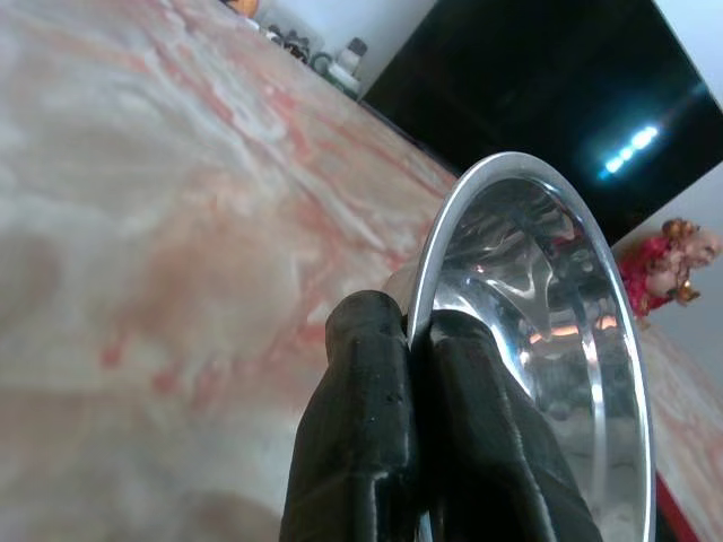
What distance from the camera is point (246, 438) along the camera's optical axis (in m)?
0.202

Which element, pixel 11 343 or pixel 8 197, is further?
pixel 8 197

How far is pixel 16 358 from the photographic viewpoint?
0.162 m

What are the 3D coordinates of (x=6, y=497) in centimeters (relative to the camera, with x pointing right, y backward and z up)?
(-10.8, -13.6, -6.8)

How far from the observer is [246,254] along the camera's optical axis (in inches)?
11.31

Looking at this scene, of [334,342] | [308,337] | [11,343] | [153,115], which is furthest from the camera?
[153,115]

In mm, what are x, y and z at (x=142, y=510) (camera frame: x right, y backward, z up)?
(-77, -157, -84)

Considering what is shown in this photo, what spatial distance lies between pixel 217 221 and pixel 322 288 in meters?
0.083

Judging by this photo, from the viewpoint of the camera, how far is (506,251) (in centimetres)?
17.2

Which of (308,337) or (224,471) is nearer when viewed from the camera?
(224,471)

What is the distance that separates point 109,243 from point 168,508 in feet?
0.423

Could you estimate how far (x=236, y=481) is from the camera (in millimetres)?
185

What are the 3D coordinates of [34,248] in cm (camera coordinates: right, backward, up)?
(-14.3, -19.5, 1.0)

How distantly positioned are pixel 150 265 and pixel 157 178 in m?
0.076

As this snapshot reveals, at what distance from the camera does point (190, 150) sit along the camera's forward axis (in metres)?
0.323

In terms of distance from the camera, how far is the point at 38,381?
0.530 feet

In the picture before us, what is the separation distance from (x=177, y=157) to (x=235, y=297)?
120 millimetres

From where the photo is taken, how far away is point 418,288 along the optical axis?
91mm

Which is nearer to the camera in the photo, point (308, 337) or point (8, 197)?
point (8, 197)

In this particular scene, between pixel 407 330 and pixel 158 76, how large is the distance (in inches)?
14.59

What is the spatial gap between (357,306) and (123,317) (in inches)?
6.05

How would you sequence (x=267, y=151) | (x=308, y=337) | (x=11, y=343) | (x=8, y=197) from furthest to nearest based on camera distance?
(x=267, y=151), (x=308, y=337), (x=8, y=197), (x=11, y=343)

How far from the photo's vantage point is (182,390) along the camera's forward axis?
197 millimetres
